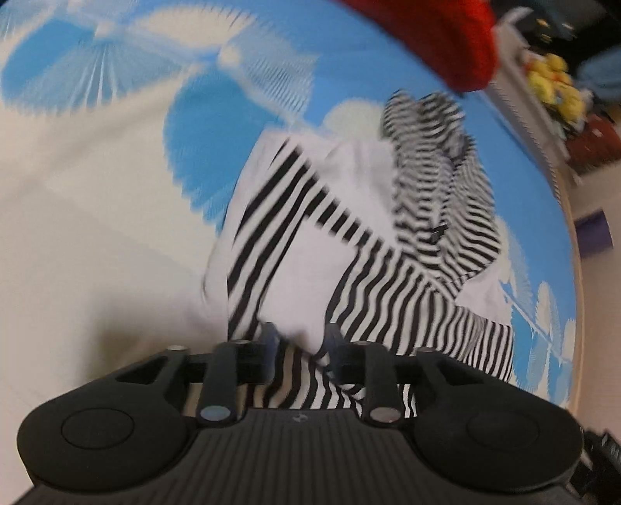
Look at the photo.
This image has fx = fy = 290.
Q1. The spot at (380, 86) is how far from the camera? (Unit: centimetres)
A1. approximately 39 cm

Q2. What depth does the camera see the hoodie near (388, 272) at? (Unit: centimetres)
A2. approximately 28 cm

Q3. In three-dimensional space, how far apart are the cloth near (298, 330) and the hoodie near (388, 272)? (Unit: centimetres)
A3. approximately 11 cm

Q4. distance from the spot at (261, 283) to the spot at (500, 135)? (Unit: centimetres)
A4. approximately 81 cm

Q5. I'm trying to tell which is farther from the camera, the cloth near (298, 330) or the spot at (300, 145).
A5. the spot at (300, 145)

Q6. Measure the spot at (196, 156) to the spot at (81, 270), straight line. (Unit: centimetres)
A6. approximately 13 cm

